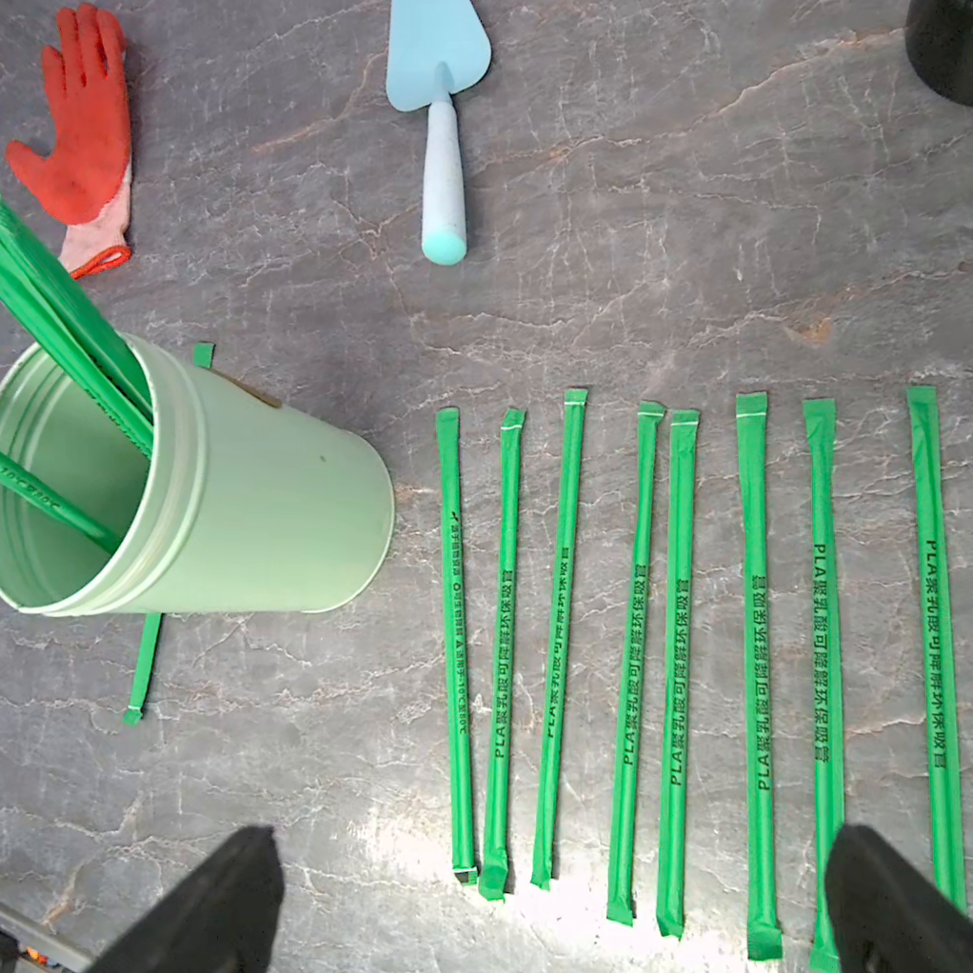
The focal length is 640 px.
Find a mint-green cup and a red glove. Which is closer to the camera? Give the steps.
Mint-green cup: at (252, 518), depth ≈ 28.5 cm
Red glove: at (75, 181), depth ≈ 50.3 cm
Compare the depths: 28.5 < 50.3
Answer: mint-green cup
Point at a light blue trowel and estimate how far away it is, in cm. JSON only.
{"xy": [437, 34], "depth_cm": 40.4}
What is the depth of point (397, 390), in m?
0.388
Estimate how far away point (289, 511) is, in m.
0.305
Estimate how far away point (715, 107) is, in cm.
34.9
